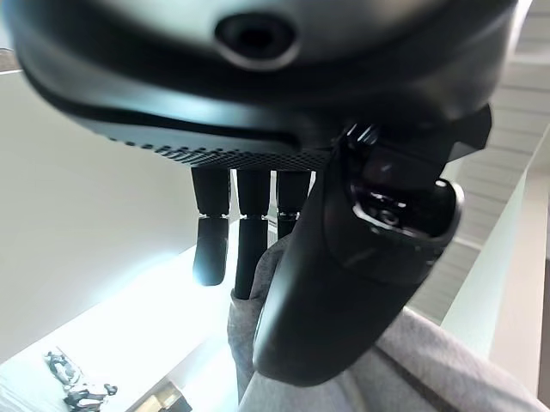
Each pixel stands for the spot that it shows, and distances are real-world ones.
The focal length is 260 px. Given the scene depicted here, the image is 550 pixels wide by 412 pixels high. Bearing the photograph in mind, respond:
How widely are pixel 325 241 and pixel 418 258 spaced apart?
22 mm

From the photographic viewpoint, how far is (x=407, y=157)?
0.203 ft

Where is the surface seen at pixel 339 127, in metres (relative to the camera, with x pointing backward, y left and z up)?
(-0.061, -0.012, 0.021)

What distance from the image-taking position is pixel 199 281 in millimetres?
143

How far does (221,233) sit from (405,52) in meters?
0.120

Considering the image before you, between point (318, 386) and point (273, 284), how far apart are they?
4.3cm

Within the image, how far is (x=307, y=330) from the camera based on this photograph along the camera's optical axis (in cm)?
7.7

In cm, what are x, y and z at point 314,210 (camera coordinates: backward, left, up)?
(-6.8, -0.7, 0.1)

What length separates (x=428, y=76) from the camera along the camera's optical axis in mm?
50

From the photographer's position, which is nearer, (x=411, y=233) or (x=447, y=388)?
(x=411, y=233)

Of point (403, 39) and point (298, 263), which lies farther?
point (298, 263)

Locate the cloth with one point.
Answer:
[244, 322]

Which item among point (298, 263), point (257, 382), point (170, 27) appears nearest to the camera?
point (170, 27)

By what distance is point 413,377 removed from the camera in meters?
0.097

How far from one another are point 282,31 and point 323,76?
11 millimetres

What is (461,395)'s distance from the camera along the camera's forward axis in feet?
0.305

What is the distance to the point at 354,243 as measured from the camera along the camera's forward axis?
0.206 feet

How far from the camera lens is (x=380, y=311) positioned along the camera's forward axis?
0.075 metres
